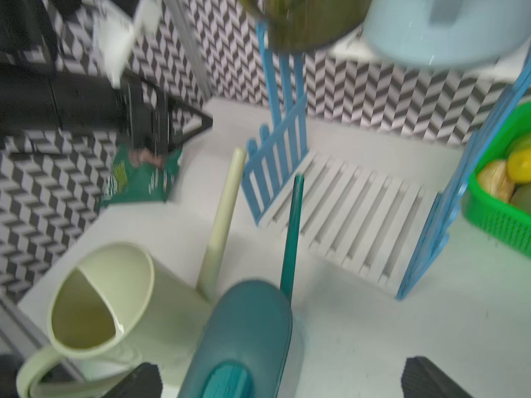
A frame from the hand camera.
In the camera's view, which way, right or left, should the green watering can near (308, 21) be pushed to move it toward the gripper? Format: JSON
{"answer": "left"}
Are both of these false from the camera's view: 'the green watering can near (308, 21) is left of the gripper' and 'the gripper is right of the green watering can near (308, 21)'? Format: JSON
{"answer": "yes"}
